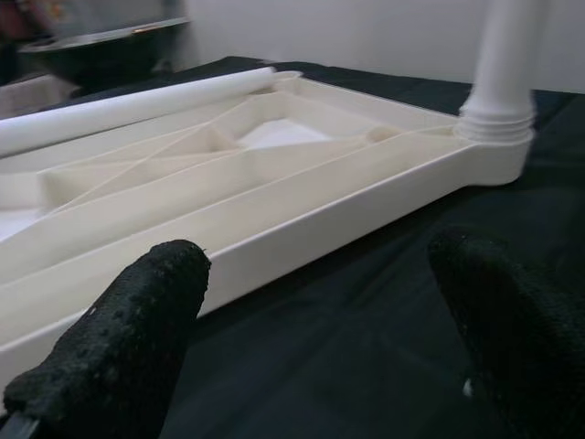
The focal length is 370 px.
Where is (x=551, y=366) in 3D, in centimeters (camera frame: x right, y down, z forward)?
(4.2, 2.4, 6.0)

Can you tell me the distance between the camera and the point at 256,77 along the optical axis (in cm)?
42.5

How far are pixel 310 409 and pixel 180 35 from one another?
104.6 cm

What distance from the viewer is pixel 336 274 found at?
21.9cm

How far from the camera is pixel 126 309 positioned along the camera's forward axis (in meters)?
0.065

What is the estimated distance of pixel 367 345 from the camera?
179mm

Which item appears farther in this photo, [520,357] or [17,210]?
[17,210]

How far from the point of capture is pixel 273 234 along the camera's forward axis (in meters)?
0.197

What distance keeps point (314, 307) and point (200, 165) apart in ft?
0.428

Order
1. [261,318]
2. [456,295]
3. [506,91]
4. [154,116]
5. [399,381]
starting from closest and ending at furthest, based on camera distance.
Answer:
[456,295] → [399,381] → [261,318] → [506,91] → [154,116]

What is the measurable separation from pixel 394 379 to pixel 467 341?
9.2cm

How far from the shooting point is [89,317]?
0.208 feet

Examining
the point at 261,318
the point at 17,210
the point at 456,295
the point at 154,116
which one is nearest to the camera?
the point at 456,295

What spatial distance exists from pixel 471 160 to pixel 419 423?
18.9 cm

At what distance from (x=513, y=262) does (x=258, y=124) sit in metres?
0.387

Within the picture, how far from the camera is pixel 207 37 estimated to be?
91.7 centimetres

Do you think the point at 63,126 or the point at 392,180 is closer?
the point at 392,180

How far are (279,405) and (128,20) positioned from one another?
1003mm

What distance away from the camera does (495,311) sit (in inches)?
2.86

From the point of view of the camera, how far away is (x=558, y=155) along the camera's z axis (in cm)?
30.3

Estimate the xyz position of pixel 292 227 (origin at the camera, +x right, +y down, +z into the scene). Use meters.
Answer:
(-0.002, 0.004, 0.202)

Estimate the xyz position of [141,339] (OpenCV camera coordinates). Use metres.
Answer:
(-0.027, 0.021, 0.064)

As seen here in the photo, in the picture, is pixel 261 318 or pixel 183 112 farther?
pixel 183 112
